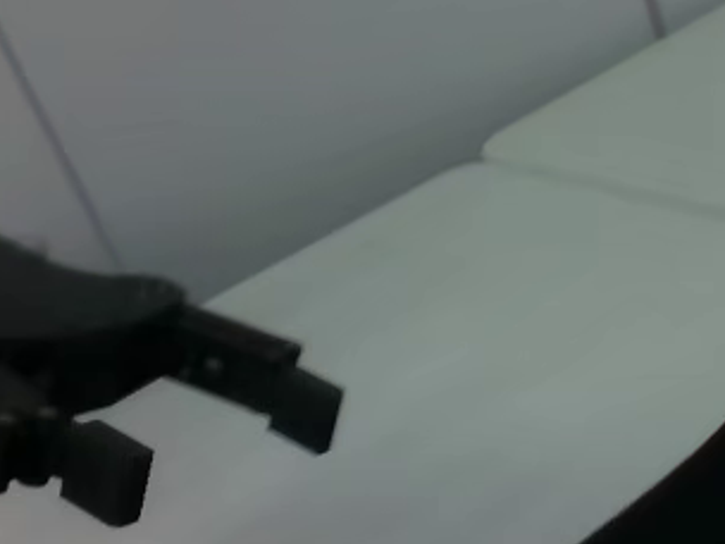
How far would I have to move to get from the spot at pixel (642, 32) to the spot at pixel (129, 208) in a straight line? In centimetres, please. 35.7 cm
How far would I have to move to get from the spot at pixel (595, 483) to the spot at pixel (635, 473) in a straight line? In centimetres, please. 1.5 cm
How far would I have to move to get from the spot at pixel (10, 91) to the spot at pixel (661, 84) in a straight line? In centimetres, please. 37.2 cm
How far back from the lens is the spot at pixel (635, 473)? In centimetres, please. 50.8 cm
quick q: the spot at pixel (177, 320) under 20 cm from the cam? nope
